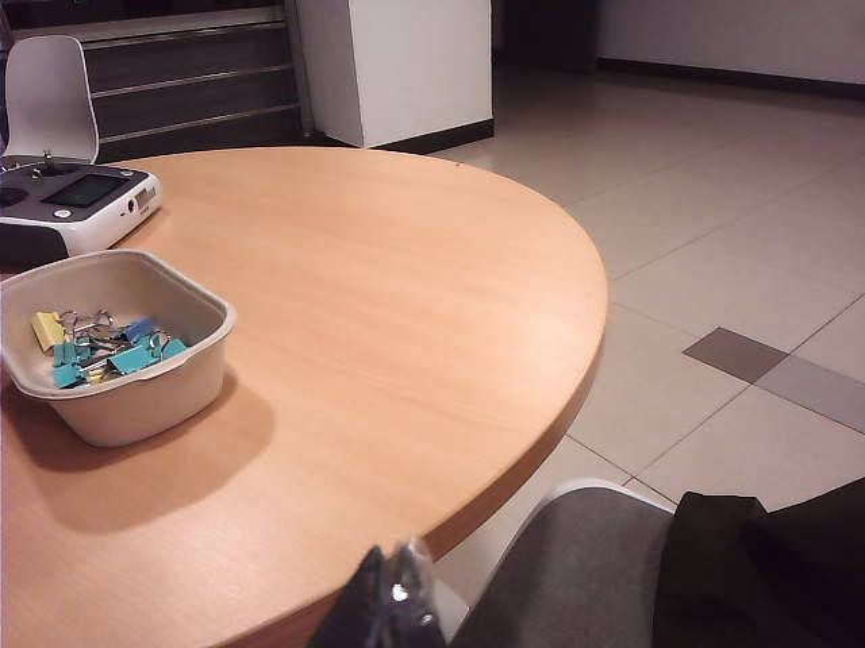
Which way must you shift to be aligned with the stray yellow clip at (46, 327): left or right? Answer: Left
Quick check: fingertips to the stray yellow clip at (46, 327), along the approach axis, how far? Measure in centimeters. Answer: 28.9 cm
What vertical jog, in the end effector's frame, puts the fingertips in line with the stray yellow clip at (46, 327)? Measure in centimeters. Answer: Down by 14.1 cm
